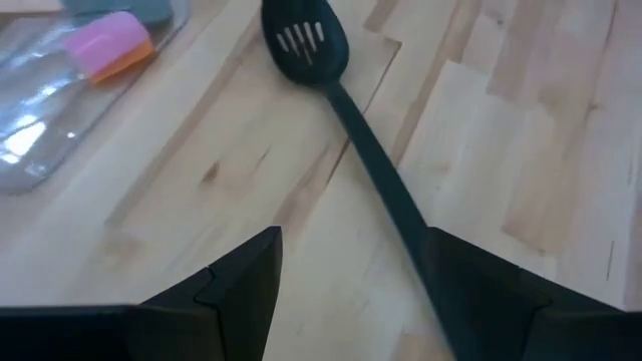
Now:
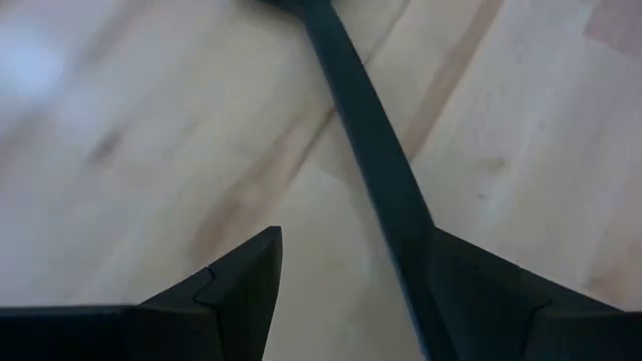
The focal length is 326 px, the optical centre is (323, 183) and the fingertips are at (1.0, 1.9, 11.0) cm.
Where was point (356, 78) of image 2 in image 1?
[359, 122]
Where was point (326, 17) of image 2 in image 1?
[337, 89]
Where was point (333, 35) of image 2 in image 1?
[342, 99]
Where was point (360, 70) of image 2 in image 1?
[360, 118]
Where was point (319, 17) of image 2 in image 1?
[333, 89]
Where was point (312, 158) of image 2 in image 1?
[337, 172]
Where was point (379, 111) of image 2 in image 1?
[375, 141]
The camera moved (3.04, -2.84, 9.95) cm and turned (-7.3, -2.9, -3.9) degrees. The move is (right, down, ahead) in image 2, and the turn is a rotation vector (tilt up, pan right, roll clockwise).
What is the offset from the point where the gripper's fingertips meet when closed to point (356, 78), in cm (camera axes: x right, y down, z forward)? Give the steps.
Match in image 1: (359, 122)
Lens distortion: small
Corrected for the turn = (359, 122) rotated by (7.3, 2.9, 3.9) degrees = (383, 80)
Shift in x = 383 - 356 = 27 px
Pixels from centre = 383 - 323 = 60 px
Depth = (focal length × move right - pixels from centre × move ahead) / shift = (326 × 3.04 - 60 × 9.95) / 27 = (991.04 - 597) / 27 = 394.04 / 27 = 14.6 cm
Right of the camera = (x - centre x) × depth / focal length = (356 - 323) × 14.6 / 326 = 1.5 cm
Down from the camera = (y - centre y) × depth / focal length = (78 - 183) × 14.6 / 326 = -4.7 cm
Offset = (right, down, depth) - fingertips = (1.5, -4.7, 14.6) - (1.0, 1.9, 11.0) = (0.5, -6.6, 3.6) cm
Would the fingertips close on that exact spot? no
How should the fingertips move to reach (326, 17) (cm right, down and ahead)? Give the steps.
Match in image 1: (337, 89)
Lens distortion: small
Corrected for the turn = (337, 89) rotated by (7.3, 2.9, 3.9) degrees = (363, 43)
Shift in x = 363 - 326 = 37 px
Pixels from centre = 363 - 323 = 40 px
Depth = (focal length × move right - pixels from centre × move ahead) / shift = (326 × 3.04 - 40 × 9.95) / 37 = (991.04 - 398) / 37 = 593.04 / 37 = 16.0 cm
Right of the camera = (x - centre x) × depth / focal length = (326 - 323) × 16.0 / 326 = 0.1 cm
Down from the camera = (y - centre y) × depth / focal length = (17 - 183) × 16.0 / 326 = -8.1 cm
Offset = (right, down, depth) - fingertips = (0.1, -8.1, 16.0) - (1.0, 1.9, 11.0) = (-0.9, -10.0, 5.0) cm
Would the fingertips close on that exact spot? no
